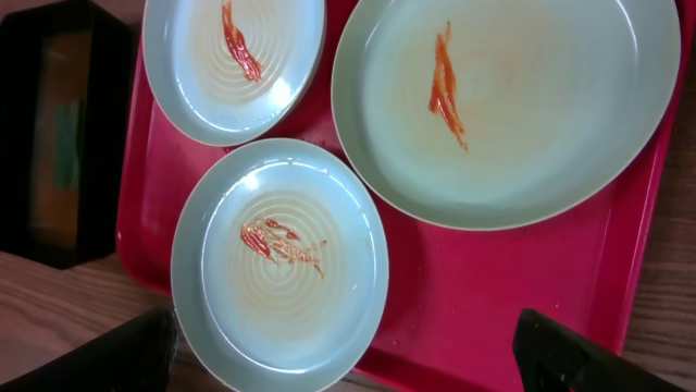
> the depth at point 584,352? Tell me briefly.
Somewhere near 6.9 centimetres.
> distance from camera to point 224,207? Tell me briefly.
28.2 centimetres.
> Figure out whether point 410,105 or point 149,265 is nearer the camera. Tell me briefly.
Point 410,105, I think.
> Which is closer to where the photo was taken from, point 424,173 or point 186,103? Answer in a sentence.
That would be point 424,173.
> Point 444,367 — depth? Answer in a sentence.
I'd estimate 22.7 centimetres.
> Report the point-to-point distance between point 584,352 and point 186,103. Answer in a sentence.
I'd say 33.0 centimetres.
